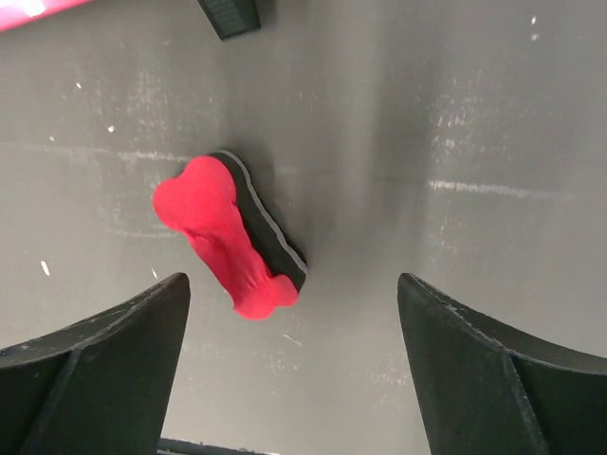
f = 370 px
What depth would a depth sensor at the camera report for the red eraser @ (223,232)?
15.1 centimetres
For the spot at (534,228) and the spot at (413,401), whose distance to the camera is larger?
The spot at (413,401)
Between the spot at (462,68) and the red eraser @ (223,232), how far is it?
11.0 centimetres
Which of the two, the spot at (393,181) or the spot at (112,248), is further from the camera?
The spot at (112,248)
Distance to the spot at (462,68) exceeds distance to the spot at (596,365) by how much?
7.5 centimetres
